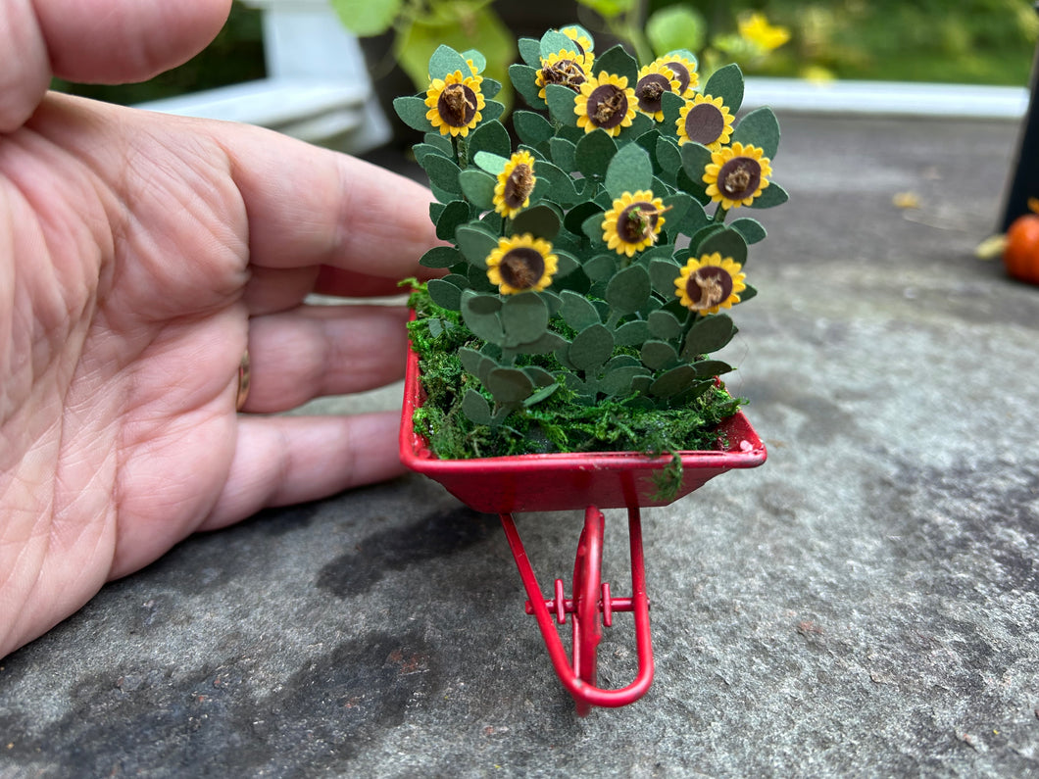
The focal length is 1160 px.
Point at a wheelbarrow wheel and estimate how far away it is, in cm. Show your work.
Position in the image: (588, 598)
Opposite edges: (584, 680), (592, 506)
Apparent size = √((592 − 584)² + (680 − 506)²) = 174 px
True size ≈ 2.6 cm
Depth = focal length × true size / apparent size = 1160 × 2.6 / 174 = 17.3 cm
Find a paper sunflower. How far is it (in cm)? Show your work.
Position in the image: (710, 283)
Opposite edges: (674, 293), (744, 274)
Apparent size = √((744 − 674)² + (293 − 274)²) = 73 px
True size ≈ 1.1 cm
Depth = focal length × true size / apparent size = 1160 × 1.1 / 73 = 17.5 cm
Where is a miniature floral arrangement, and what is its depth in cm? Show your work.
Position in the image: (584, 249)
Opposite edges: (547, 452), (618, 47)
Apparent size = √((618 − 547)² + (452 − 47)²) = 411 px
True size ≈ 6.7 cm
Depth = focal length × true size / apparent size = 1160 × 6.7 / 411 = 18.9 cm
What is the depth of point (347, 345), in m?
0.26
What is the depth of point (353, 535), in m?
0.23
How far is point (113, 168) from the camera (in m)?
0.20
